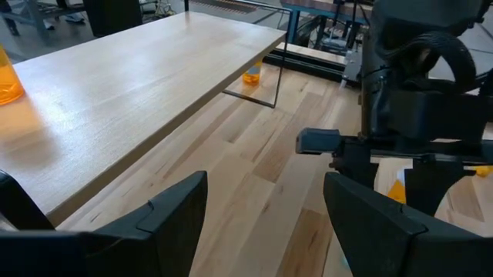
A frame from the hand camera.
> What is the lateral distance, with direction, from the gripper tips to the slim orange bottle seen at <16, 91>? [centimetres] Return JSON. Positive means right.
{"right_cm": -20.7}
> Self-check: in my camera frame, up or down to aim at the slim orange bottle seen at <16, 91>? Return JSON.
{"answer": "up"}
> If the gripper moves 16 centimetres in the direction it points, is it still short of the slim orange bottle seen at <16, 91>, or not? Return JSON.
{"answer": false}
